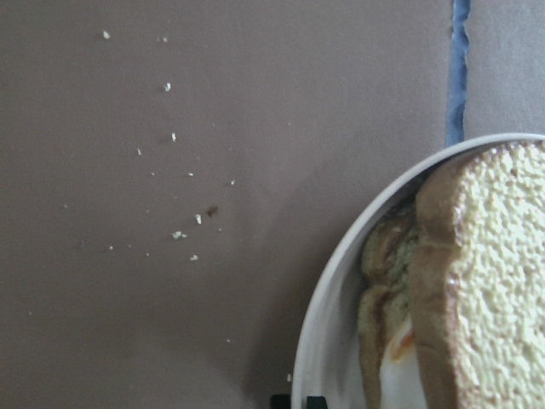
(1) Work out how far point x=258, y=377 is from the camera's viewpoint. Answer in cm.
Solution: 16.5 cm
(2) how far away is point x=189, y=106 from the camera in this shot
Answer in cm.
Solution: 15.5 cm
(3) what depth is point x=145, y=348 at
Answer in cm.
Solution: 15.4 cm
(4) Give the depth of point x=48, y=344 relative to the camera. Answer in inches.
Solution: 5.7 in
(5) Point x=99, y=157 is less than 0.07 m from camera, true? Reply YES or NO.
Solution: NO
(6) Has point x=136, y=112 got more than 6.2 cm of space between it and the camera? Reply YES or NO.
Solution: YES
